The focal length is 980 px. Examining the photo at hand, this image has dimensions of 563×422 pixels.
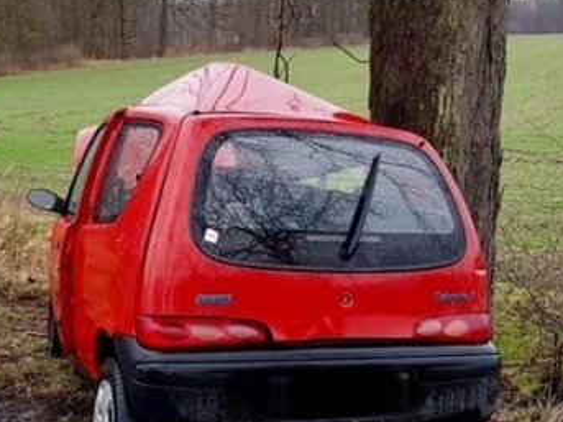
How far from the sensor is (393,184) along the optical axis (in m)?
4.16

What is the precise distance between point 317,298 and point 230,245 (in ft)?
1.28

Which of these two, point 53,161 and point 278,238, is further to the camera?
point 53,161

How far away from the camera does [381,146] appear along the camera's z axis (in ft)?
14.0

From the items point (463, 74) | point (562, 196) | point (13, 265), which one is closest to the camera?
point (463, 74)

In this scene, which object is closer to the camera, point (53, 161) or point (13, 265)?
point (13, 265)

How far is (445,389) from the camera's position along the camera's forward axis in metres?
3.94

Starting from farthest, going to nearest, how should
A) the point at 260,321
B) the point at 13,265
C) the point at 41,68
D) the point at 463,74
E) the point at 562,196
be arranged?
the point at 41,68 → the point at 562,196 → the point at 13,265 → the point at 463,74 → the point at 260,321

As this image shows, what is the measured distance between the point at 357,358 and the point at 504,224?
12.0m

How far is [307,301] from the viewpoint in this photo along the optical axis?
3.77 m

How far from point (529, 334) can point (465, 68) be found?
2.64 m

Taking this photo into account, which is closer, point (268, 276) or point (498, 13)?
point (268, 276)

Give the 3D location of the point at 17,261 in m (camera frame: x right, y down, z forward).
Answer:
(-2.43, 0.47, 9.29)

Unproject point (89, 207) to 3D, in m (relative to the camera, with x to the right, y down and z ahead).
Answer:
(-0.97, -0.02, 5.06)

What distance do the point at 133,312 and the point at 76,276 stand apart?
50.5 inches

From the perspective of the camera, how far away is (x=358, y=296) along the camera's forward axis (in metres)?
3.83

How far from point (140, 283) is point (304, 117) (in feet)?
3.52

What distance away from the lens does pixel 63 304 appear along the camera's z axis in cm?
531

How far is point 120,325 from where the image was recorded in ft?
13.1

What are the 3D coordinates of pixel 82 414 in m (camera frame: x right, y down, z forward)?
(-1.02, 1.05, 5.17)

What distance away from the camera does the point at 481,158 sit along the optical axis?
17.5ft

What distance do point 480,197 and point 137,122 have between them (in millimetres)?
1914

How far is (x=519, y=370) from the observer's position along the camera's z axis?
5.92m
